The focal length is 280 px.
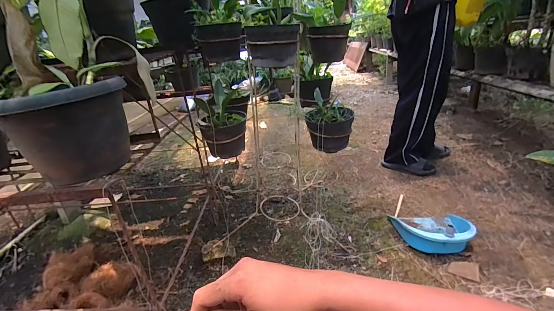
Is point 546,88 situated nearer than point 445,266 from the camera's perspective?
No

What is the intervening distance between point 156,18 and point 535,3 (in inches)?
77.48

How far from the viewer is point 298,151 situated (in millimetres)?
1756

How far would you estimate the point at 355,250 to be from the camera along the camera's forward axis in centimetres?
100.0

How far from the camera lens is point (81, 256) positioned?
3.205ft

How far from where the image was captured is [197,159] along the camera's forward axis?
6.241 ft

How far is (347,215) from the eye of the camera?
1.199 m

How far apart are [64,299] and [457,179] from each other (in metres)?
1.681

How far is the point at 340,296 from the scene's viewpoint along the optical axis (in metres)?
0.274

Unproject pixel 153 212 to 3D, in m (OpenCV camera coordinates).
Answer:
(-0.594, 0.276, 1.343)

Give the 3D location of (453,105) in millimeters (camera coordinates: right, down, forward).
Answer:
(1564, -445, 2463)

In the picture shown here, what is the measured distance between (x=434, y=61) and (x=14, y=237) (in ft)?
6.587

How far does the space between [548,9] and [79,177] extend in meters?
2.296

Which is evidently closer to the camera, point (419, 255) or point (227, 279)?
point (227, 279)

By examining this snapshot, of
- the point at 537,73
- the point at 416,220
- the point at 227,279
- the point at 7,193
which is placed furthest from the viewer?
the point at 537,73

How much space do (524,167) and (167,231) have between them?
1.794 metres

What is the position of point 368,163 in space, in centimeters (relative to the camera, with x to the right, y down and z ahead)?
(53.3, 4.4, 161.6)

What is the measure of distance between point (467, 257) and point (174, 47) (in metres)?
1.307

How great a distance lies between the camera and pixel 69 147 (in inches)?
20.09

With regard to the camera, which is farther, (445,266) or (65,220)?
(65,220)

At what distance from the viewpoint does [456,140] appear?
1.870 m

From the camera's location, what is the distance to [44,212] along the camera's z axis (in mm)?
1403

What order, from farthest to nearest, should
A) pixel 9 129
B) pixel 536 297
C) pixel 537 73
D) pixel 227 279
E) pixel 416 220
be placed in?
pixel 537 73 > pixel 416 220 > pixel 536 297 > pixel 9 129 > pixel 227 279
